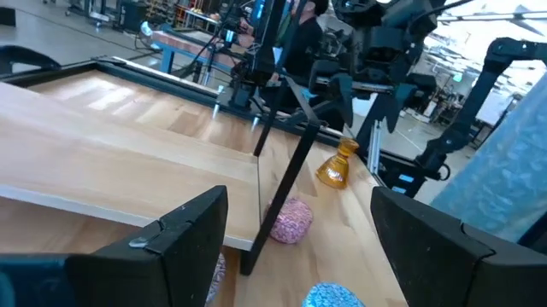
Cam view up-or-down from the tool axis for the pink patterned holder at column 295, row 217: Down
the wooden board at column 105, row 167 lateral position vs fingertips: Left: 7.4 inches
fingertip plane to the wooden board at column 105, row 167: 6.6 inches
the pink patterned holder at column 295, row 217 offset from the gripper tips along pointing direction: 7.9 inches
